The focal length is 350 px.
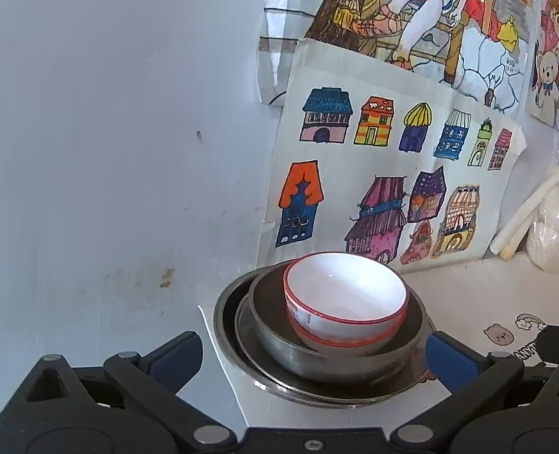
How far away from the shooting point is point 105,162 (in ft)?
0.759

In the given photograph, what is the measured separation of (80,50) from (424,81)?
30.6cm

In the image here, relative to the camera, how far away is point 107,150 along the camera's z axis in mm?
229

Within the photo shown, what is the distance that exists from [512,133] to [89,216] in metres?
0.509

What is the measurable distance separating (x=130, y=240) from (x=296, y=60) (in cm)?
19.4

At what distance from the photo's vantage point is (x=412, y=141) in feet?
1.089

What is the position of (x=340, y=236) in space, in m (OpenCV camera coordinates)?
(0.061, 0.009, 0.347)

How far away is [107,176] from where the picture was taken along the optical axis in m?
0.236

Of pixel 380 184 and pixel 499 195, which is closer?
pixel 380 184

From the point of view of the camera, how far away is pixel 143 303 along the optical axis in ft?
0.945

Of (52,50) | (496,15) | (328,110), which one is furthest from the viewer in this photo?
(496,15)

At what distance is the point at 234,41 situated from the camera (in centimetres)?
23.1

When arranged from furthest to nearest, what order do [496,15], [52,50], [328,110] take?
[496,15], [328,110], [52,50]

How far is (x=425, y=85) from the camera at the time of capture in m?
0.308

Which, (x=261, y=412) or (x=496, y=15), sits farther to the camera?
(x=496, y=15)

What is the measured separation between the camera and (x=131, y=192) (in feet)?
0.815

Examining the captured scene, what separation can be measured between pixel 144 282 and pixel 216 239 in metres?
0.074

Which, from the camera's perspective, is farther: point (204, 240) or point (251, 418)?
point (204, 240)

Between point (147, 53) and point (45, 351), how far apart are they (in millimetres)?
275

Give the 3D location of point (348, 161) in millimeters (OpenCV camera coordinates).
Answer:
(63, -61, 312)

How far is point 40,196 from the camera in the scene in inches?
8.56

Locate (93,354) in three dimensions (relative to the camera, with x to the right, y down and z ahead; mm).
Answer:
(-184, 118, 285)

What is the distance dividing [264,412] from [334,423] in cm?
4.8
